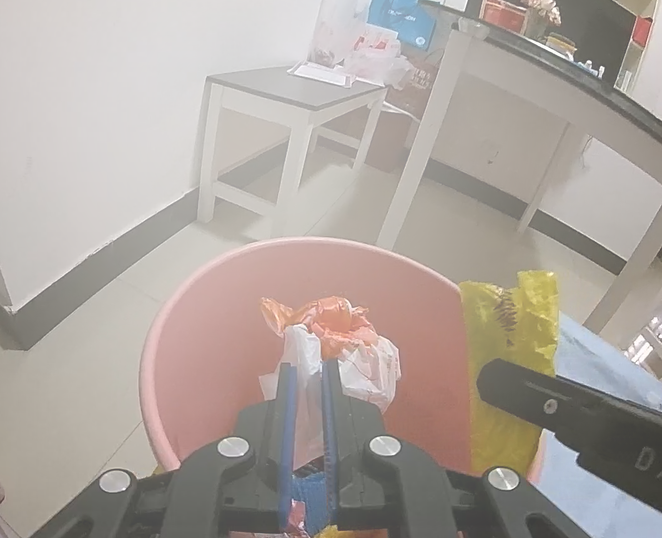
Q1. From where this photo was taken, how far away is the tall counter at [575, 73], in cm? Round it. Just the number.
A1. 51

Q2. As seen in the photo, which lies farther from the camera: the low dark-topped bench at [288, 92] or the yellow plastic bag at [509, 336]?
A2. low dark-topped bench

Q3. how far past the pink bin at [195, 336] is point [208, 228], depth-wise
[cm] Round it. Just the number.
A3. 91

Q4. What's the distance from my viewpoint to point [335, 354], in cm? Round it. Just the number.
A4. 14

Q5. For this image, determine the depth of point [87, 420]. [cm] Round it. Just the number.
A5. 57

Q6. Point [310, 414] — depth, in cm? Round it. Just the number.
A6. 12

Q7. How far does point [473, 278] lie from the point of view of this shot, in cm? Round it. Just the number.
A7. 132

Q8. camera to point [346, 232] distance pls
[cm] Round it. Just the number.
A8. 132

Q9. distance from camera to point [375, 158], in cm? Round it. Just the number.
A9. 181

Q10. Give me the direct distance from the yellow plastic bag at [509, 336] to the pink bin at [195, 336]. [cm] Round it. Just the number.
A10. 17

